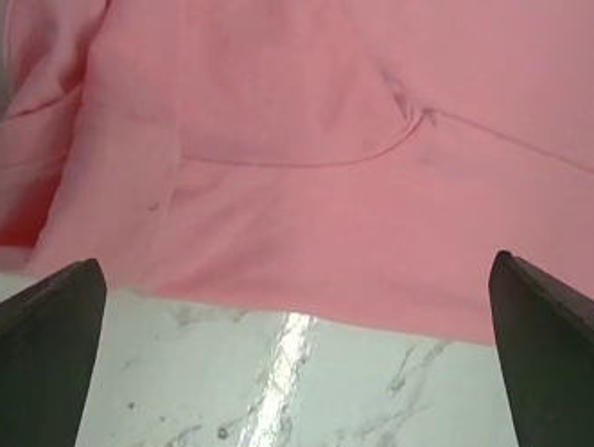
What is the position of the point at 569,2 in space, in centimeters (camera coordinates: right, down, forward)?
(16.0, -12.9, 40.3)

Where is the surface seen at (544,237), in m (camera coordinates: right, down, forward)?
(0.144, 0.008, 0.408)

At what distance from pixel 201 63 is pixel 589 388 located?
21.4 cm

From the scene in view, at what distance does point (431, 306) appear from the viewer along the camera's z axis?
361 millimetres

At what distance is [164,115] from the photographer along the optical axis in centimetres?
26.2

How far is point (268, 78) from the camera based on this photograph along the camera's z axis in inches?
11.63

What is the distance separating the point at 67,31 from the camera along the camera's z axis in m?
0.245

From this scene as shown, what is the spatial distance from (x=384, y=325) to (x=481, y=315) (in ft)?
0.226

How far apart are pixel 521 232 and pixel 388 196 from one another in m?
0.102

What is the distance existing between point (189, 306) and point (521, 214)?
205mm

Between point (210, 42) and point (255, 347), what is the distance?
12.9cm

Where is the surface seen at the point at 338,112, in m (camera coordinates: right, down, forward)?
(0.019, -0.051, 0.317)

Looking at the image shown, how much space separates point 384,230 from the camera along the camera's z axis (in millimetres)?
339

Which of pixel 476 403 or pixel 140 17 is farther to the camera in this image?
pixel 476 403

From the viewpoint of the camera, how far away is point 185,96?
10.84 inches

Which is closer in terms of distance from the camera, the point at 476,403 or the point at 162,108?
the point at 162,108

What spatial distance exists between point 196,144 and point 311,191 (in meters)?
0.059

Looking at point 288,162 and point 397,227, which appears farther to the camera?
point 397,227

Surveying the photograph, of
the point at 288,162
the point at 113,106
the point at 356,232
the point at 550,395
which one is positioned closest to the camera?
the point at 550,395

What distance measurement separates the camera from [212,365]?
0.294 meters

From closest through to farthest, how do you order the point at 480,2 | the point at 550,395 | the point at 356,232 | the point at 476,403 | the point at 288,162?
the point at 550,395, the point at 288,162, the point at 356,232, the point at 480,2, the point at 476,403

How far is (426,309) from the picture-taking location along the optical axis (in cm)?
36.0

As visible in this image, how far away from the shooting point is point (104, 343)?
0.267 m
